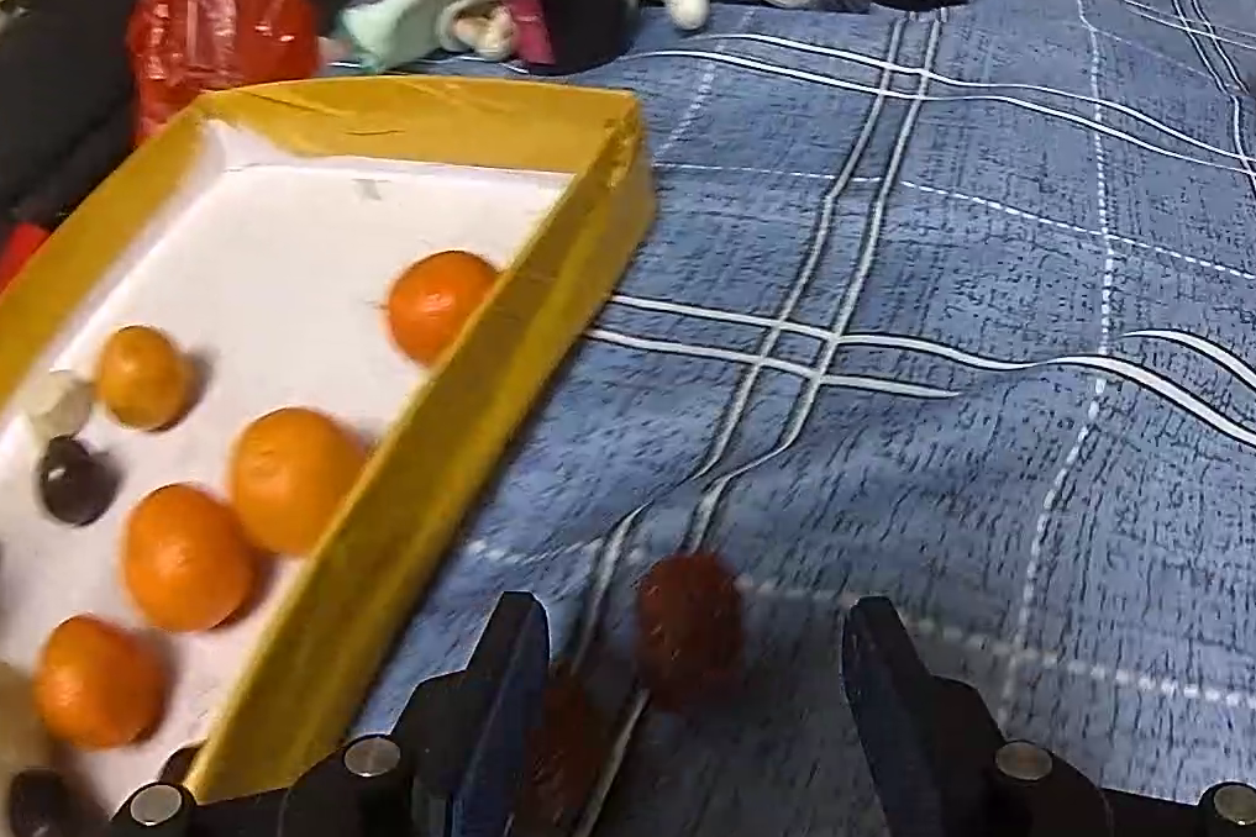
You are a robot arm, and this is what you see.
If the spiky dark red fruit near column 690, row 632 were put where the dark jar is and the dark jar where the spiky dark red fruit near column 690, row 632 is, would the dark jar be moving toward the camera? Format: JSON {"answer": "yes"}
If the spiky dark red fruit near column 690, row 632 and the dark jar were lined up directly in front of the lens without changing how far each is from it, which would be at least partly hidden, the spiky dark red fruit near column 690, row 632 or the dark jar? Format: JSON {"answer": "the dark jar"}
